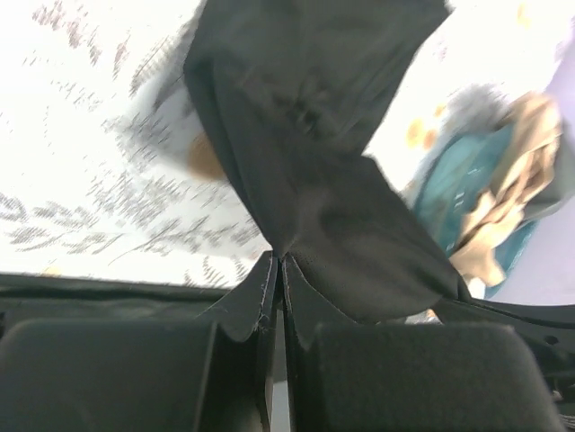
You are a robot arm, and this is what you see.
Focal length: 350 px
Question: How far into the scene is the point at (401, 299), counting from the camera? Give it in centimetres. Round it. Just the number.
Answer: 25

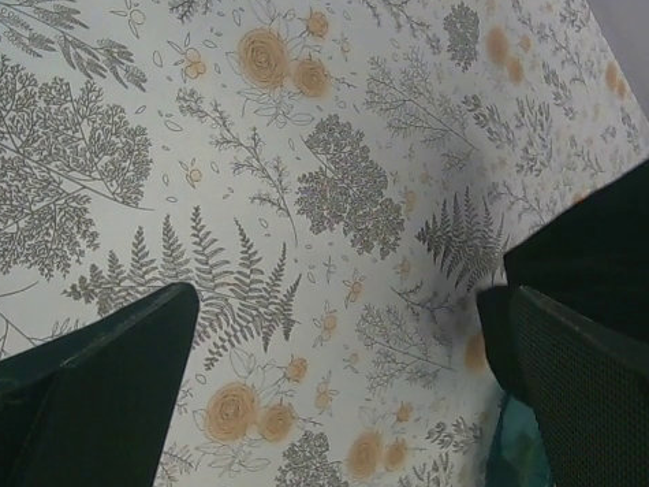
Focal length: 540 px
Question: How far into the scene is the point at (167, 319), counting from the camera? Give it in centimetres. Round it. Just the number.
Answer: 13

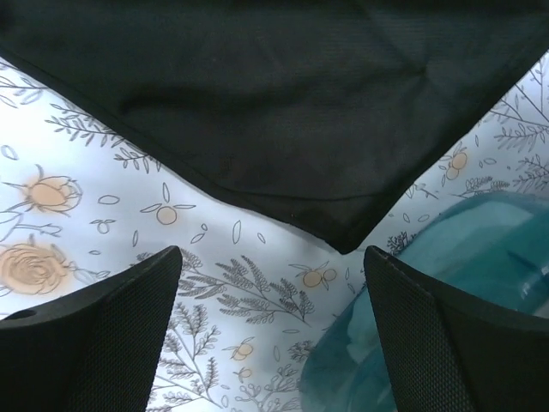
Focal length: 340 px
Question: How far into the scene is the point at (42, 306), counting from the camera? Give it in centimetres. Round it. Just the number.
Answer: 8

